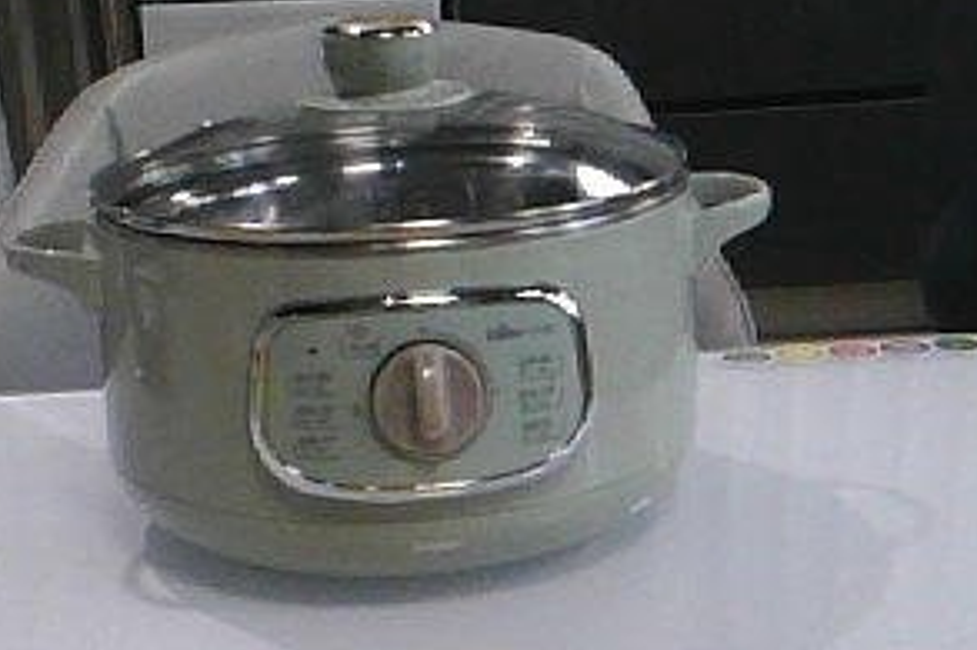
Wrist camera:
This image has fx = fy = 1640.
> Find the true width of the central knob.
41 mm.
> What's the distance to the central knob from the camera position?
563 mm.
